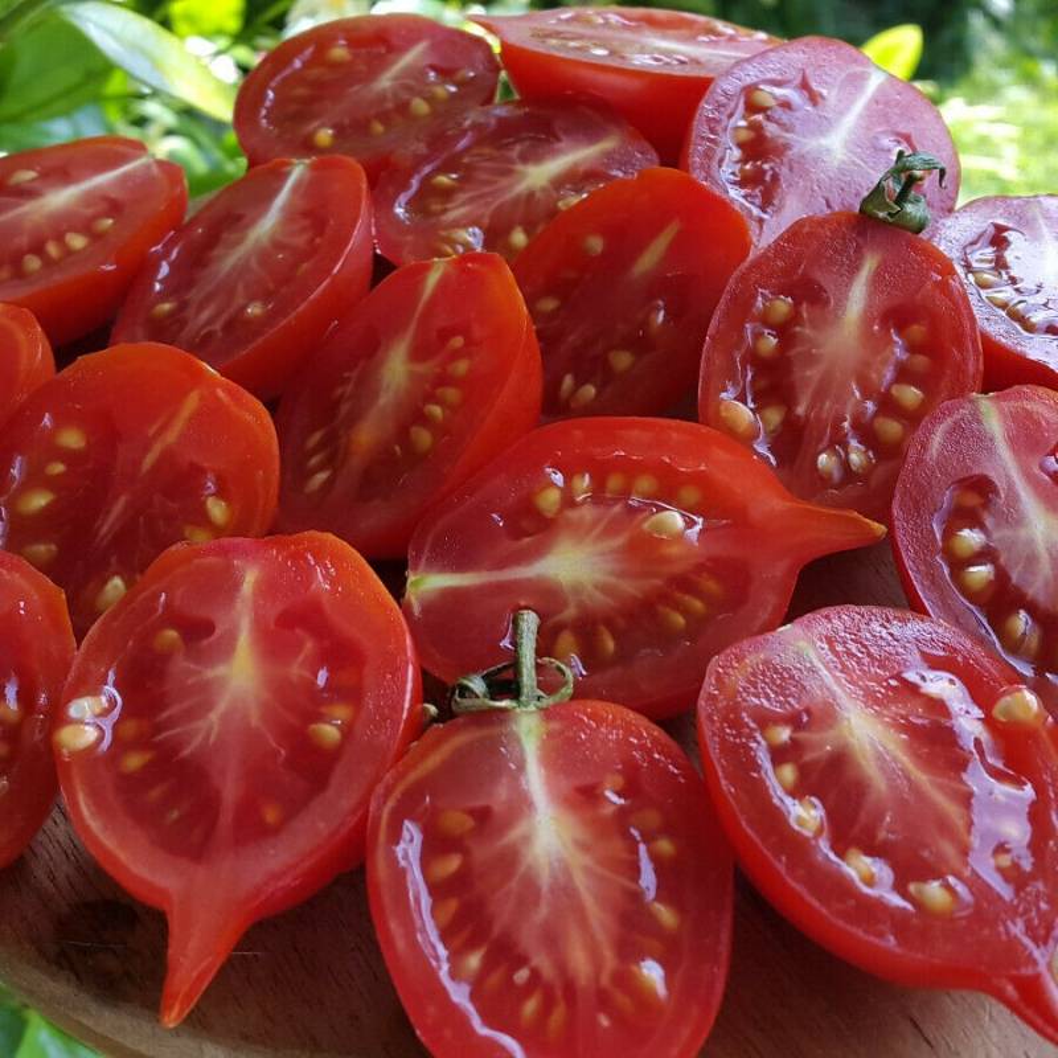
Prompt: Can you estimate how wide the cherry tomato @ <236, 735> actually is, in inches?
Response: roughly 1.0in

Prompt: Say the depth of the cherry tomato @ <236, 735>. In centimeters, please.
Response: Roughly 16.6cm from the viewpoint.

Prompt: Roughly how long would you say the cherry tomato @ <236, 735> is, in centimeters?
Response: 4.2cm or so.

